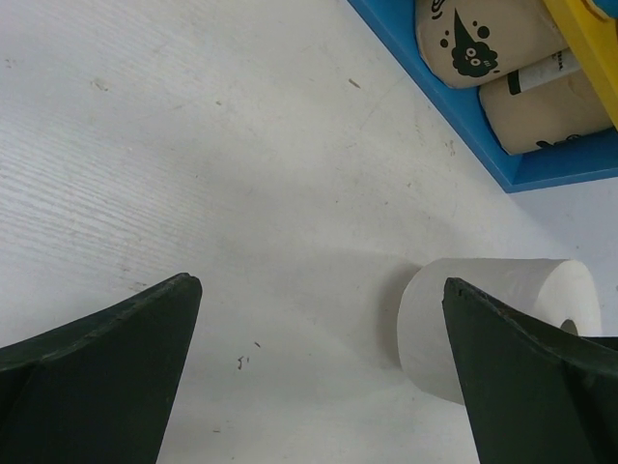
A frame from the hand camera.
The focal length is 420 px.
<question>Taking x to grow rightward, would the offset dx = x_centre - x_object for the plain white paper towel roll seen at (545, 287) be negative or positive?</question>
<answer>negative</answer>
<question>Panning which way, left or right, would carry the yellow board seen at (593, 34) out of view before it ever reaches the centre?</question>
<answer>left</answer>
